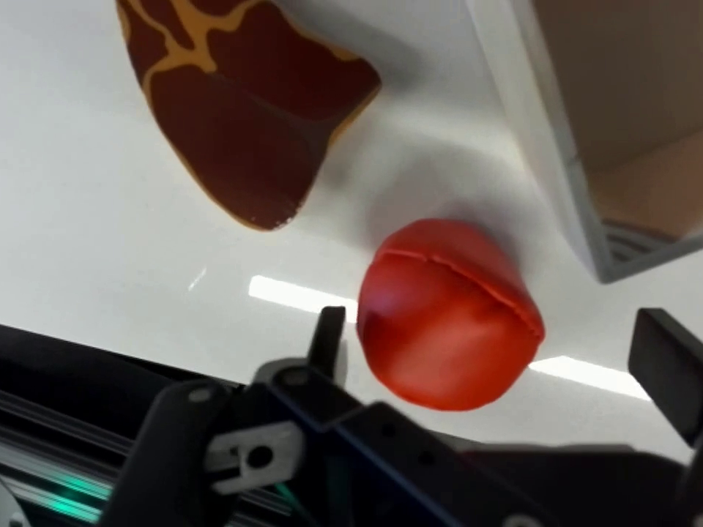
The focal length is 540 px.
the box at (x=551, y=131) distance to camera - 11.0 centimetres
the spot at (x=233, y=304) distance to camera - 20.4 centimetres
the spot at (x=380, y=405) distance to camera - 9.8 centimetres
